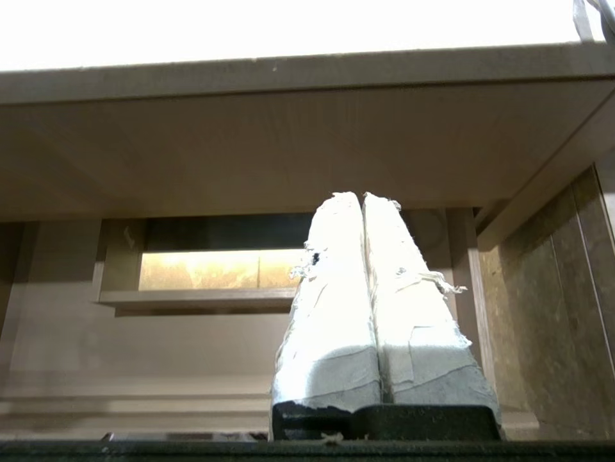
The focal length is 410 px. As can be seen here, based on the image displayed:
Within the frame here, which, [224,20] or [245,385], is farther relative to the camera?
[245,385]

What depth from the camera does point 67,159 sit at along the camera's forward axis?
46.4 cm

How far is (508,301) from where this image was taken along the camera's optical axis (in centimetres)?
76.9

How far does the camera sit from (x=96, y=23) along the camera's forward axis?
0.30 meters

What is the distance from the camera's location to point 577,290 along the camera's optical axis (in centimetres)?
54.0

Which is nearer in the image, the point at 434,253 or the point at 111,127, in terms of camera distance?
the point at 111,127

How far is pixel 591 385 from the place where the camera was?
1.686ft

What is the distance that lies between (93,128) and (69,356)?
1.811ft

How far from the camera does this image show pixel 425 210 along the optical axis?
80.2cm

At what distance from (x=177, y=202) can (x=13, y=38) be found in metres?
0.30

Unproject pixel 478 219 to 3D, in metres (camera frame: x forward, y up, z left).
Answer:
(0.690, 0.020, -0.296)

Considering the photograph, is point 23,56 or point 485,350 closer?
point 23,56

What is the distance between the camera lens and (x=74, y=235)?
85.2cm

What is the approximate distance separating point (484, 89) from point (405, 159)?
0.13m

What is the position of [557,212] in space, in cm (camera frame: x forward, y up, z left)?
(58.3, 2.7, -36.9)

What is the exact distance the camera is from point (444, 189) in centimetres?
54.1

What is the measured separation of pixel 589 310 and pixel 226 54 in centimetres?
53.3

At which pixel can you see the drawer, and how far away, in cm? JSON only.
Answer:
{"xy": [104, 346], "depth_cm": 77.3}
